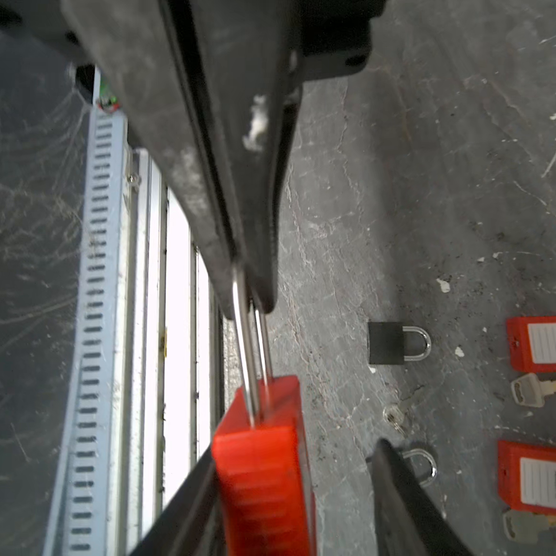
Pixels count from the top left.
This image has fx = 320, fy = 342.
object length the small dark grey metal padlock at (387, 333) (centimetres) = 5
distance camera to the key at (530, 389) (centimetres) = 25
